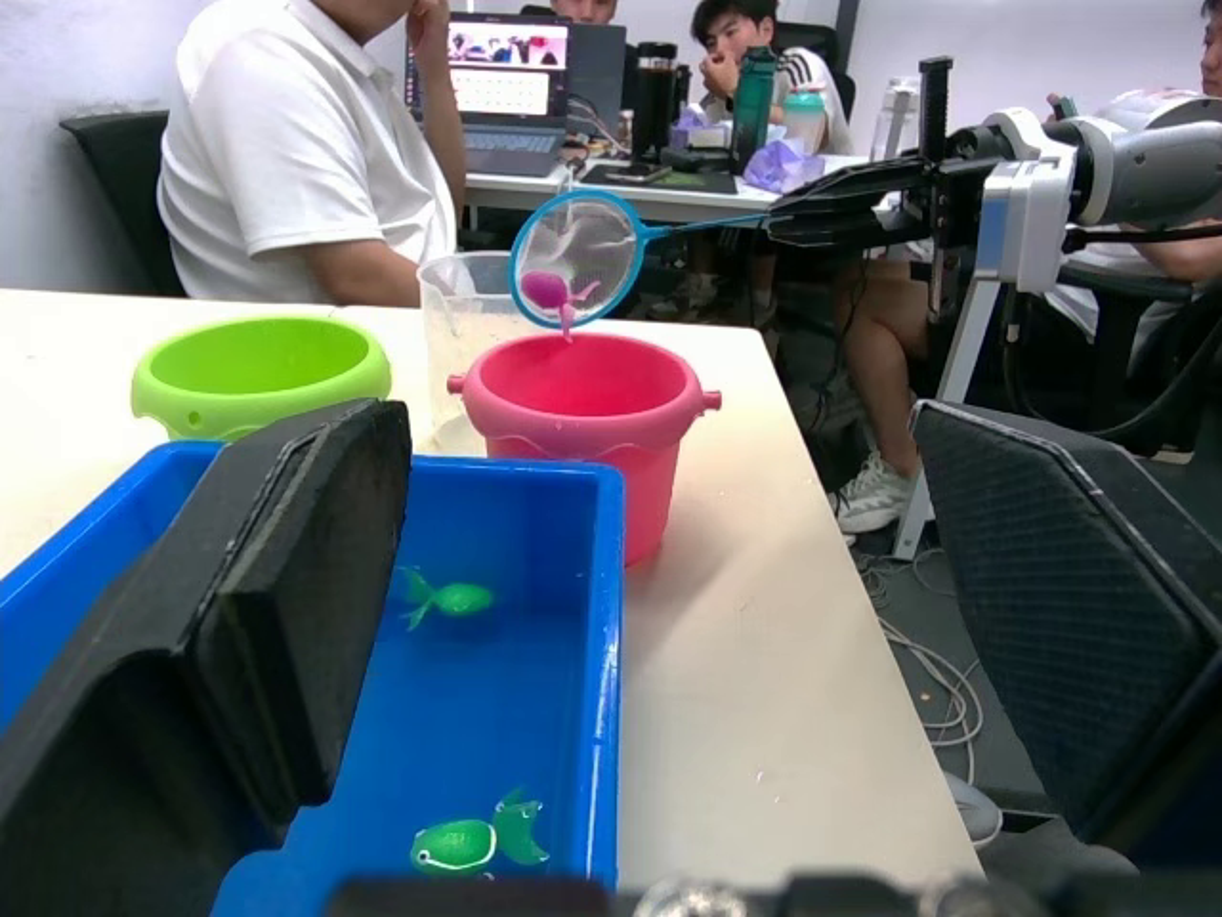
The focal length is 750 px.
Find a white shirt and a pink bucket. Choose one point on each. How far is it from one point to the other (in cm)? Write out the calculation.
White shirt: pixel (294, 148), depth ~ 80.8 cm
Pink bucket: pixel (604, 400), depth ~ 39.9 cm
Difference in the image plane ~ 45.9 cm
Depth difference = 80.8 - 39.9 = 40.9 cm
Distance = sqrt(difference in the image plane**2 + depth difference**2) = sqrt(45.9**2 + 40.9**2) = 61.5 cm
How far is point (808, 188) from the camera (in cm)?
36.8
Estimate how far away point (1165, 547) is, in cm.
6.1
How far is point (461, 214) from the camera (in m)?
1.18
